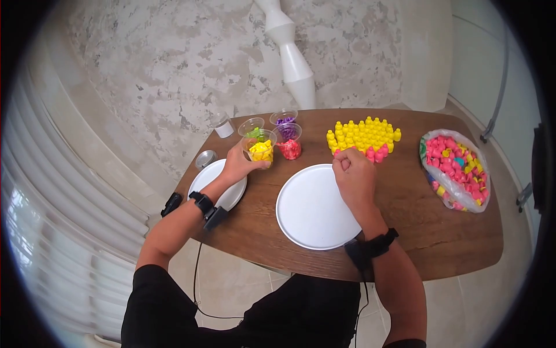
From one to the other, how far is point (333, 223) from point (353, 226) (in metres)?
0.047

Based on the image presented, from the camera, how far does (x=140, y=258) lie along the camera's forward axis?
248 mm

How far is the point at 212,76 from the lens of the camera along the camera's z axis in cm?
115.0

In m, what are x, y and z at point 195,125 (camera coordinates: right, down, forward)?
(-0.680, -0.375, 1.410)

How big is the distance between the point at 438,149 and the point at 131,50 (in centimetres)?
174.5

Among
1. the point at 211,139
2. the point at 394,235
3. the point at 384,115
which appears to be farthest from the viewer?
the point at 211,139

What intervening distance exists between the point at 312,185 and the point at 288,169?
0.417ft

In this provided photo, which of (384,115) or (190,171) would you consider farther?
(190,171)

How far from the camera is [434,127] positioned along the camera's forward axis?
463 millimetres

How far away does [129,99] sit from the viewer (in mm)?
1032

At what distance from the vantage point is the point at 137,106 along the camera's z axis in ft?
3.645

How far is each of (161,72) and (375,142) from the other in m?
1.407

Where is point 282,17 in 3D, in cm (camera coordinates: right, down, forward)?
(4.9, -86.2, 74.2)

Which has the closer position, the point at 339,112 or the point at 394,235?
the point at 394,235

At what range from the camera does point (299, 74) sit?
37.98 inches

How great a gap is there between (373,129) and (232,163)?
431mm

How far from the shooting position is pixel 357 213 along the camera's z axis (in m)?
0.292

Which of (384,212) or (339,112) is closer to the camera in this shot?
(384,212)

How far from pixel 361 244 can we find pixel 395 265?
0.273 ft

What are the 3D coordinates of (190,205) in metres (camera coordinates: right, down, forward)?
(-0.191, 0.084, 0.374)

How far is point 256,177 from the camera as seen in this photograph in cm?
55.3

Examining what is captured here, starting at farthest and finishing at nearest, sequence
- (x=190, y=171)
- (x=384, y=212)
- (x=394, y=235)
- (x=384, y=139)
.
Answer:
1. (x=190, y=171)
2. (x=384, y=139)
3. (x=384, y=212)
4. (x=394, y=235)

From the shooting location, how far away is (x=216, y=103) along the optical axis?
1.311 m
